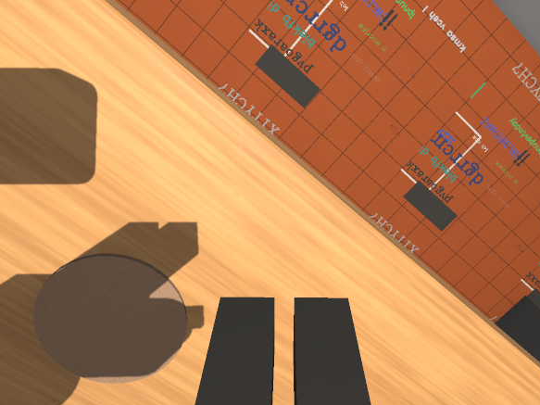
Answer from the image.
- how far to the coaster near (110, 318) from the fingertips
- approximately 25.0 cm
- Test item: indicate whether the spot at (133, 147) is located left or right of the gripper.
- left
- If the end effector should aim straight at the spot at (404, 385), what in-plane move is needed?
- right 8.9 cm; down 18.6 cm
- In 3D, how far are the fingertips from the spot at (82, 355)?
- approximately 27.4 cm
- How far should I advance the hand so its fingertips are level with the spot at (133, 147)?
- approximately 19.4 cm
